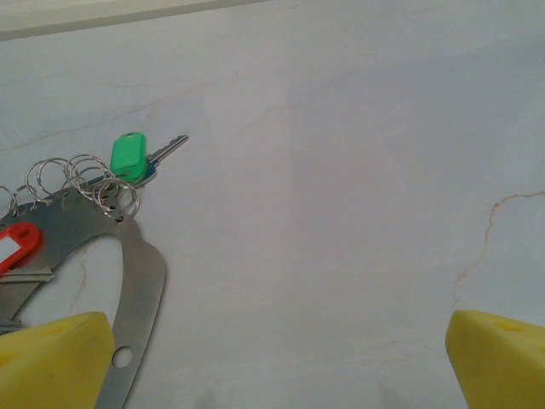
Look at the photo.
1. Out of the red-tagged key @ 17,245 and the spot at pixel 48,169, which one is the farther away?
the spot at pixel 48,169
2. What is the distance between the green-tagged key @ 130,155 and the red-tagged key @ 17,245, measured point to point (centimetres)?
7.9 centimetres
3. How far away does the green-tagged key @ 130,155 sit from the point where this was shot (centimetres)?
21.3 centimetres
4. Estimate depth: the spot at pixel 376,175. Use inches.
7.7 inches
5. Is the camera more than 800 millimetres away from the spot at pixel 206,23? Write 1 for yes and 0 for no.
0
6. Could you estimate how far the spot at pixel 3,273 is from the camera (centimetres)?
16.9 centimetres
